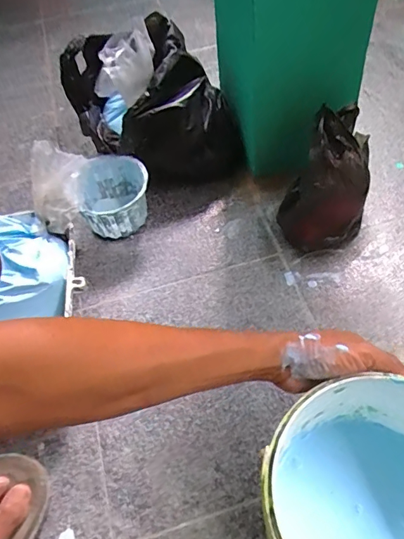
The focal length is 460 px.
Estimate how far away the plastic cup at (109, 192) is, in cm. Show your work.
Edge pixels: (114, 155), (114, 240)
True span ≈ 13.3 cm
Apparent span = 240 - 155 = 85 px
Depth = focal length * true span / apparent span = 460 * 13.3 / 85 = 72.0 cm
